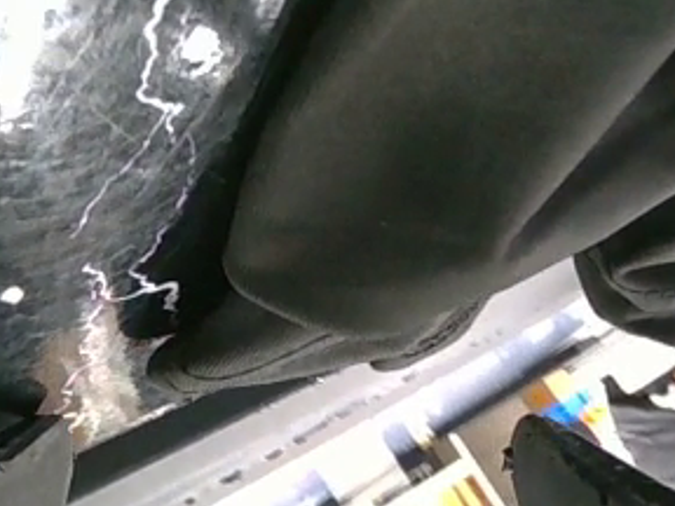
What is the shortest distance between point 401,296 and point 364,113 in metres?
0.03

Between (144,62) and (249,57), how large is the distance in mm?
13

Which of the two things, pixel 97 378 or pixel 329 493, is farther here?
pixel 329 493

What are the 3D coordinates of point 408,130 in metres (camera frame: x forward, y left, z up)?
(0.099, -0.008, 0.013)

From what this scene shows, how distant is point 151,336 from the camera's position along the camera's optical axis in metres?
0.14

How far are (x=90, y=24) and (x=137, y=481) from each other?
0.19 metres

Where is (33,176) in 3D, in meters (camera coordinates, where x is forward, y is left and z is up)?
(0.082, 0.028, 0.007)

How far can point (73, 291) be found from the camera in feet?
0.36

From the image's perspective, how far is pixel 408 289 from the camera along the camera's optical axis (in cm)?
11.5

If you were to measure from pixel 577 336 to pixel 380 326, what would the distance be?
0.69 meters

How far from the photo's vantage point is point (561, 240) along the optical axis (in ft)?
0.41

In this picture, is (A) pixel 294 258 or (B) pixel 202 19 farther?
(A) pixel 294 258

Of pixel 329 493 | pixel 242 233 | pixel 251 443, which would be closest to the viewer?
pixel 242 233

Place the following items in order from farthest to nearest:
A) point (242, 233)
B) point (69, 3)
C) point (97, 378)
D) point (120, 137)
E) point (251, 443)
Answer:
point (251, 443), point (97, 378), point (242, 233), point (120, 137), point (69, 3)

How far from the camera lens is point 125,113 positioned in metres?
0.08

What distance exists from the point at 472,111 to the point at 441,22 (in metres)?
0.01

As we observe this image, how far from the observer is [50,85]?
7.2 cm

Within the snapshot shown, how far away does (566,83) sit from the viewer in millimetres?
98

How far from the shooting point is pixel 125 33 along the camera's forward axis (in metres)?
0.07

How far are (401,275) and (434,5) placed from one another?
0.04m

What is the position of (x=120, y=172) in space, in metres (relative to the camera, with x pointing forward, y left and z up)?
(0.091, 0.022, 0.008)

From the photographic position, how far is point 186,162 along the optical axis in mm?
97
